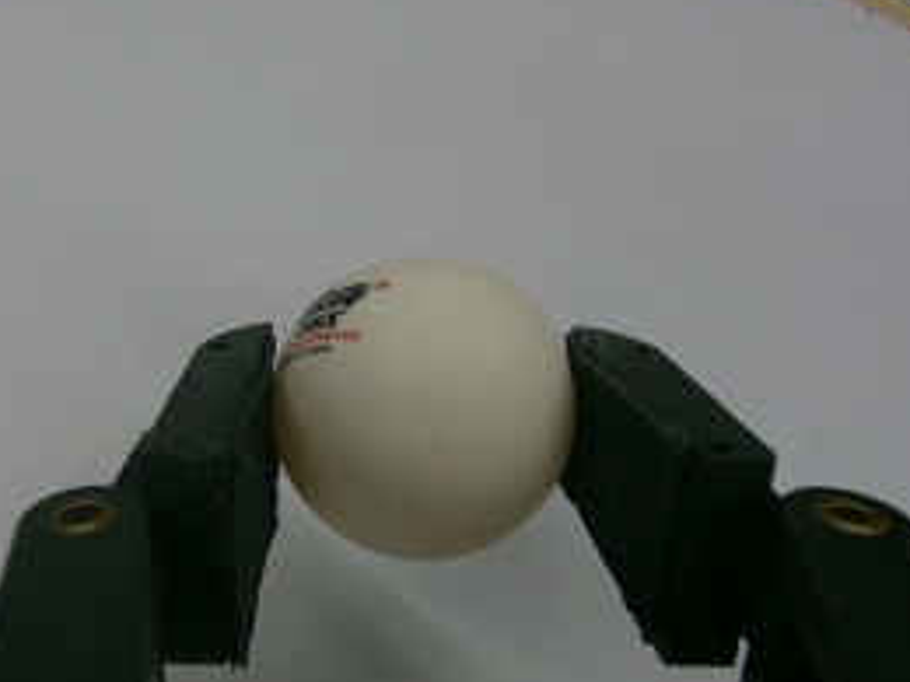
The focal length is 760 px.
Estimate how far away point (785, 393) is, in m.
0.189
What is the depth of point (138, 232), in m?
0.180
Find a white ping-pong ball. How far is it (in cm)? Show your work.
Pixel: (425, 400)
Endpoints: (274, 409), (572, 409)
Span in pixels = 572 - 274 = 298 px
Actual span ≈ 3.5 cm
Depth = focal length · actual span / span in pixels = 760 · 3.5 / 298 = 8.9 cm
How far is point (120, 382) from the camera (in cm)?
15.8
